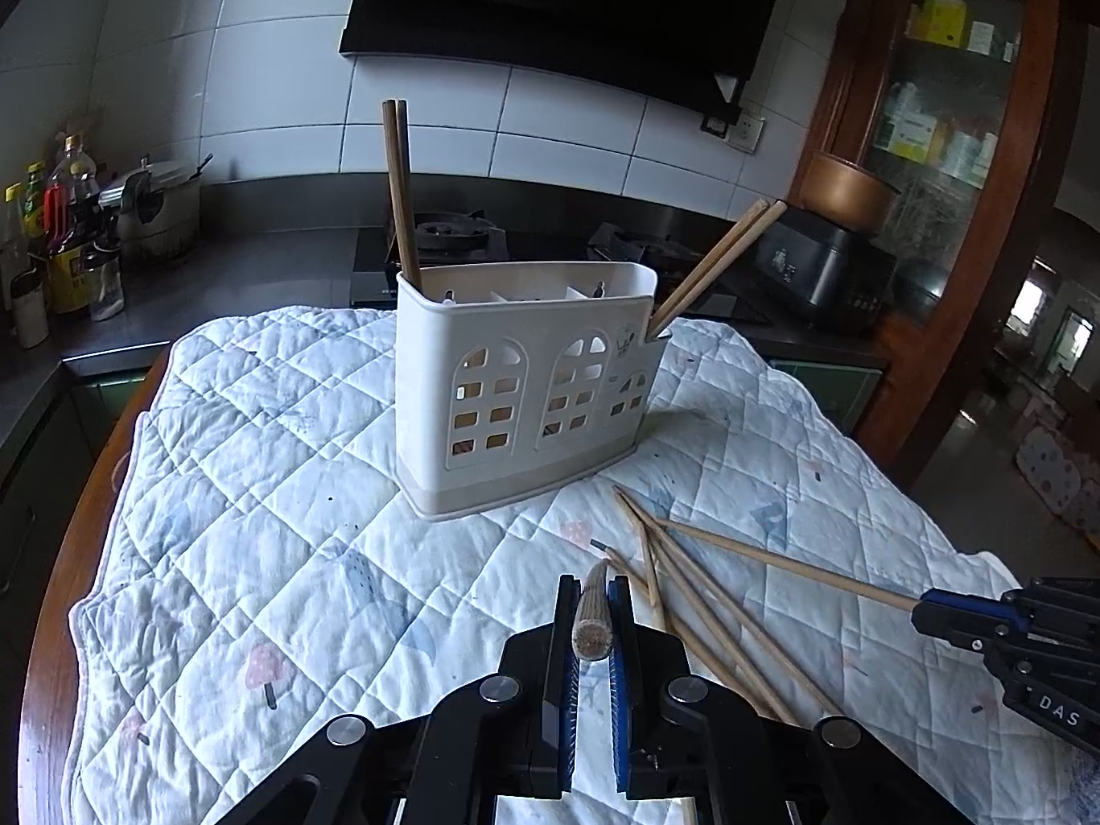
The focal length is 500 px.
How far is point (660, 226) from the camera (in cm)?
115.9
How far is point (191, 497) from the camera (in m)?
0.26
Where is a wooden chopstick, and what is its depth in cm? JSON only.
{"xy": [673, 307], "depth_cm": 30.7}
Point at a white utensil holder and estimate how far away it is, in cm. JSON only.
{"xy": [521, 375], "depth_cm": 27.7}
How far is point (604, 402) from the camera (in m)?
0.34
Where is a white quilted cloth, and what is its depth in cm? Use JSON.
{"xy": [270, 586], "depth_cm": 23.5}
